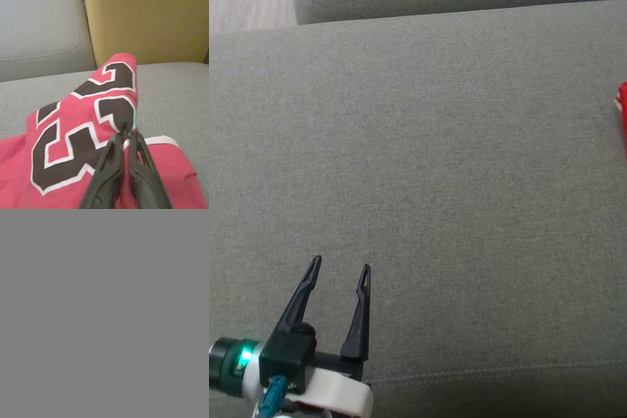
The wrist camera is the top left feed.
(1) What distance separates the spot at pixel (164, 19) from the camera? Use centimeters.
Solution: It's roughly 44.2 centimeters from the lens.
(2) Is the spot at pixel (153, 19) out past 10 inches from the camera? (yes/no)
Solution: yes
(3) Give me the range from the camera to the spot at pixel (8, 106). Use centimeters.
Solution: Maybe 37.5 centimeters.
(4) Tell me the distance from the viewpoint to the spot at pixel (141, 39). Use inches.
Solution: Roughly 18.7 inches.
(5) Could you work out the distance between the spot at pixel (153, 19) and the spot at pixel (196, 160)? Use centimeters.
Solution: About 31.1 centimeters, straight-line.
